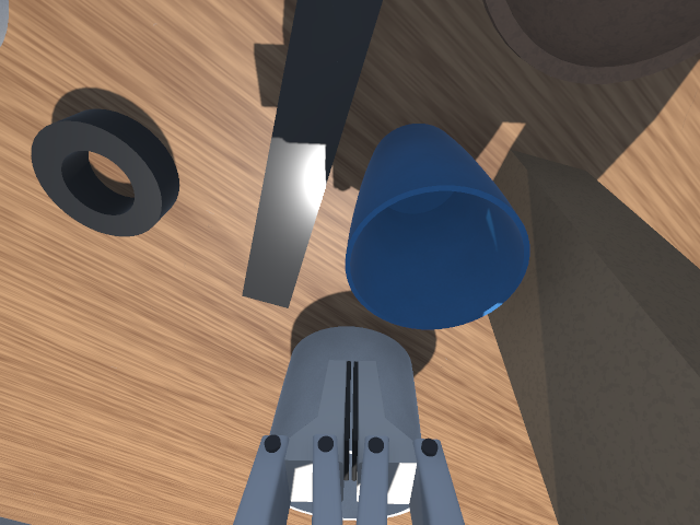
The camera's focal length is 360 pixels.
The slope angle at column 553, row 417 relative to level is 90 degrees.
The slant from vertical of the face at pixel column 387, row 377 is 2 degrees.
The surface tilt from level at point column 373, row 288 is 88 degrees.
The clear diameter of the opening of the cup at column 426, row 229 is 2.0in.
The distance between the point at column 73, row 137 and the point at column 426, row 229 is 6.2in.
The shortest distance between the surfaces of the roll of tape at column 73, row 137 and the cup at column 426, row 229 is 3.7in.
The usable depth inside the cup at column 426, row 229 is 2.7in.
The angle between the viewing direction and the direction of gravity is 37 degrees.
